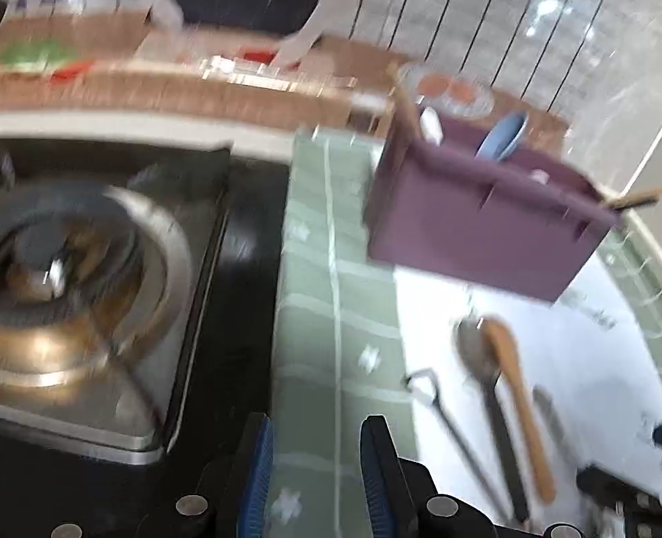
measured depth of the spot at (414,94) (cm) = 42
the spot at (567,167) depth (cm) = 33
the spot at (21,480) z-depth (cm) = 13
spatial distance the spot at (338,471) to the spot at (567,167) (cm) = 32
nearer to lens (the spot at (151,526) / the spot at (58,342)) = spot at (151,526)
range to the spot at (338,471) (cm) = 19
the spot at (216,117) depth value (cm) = 42
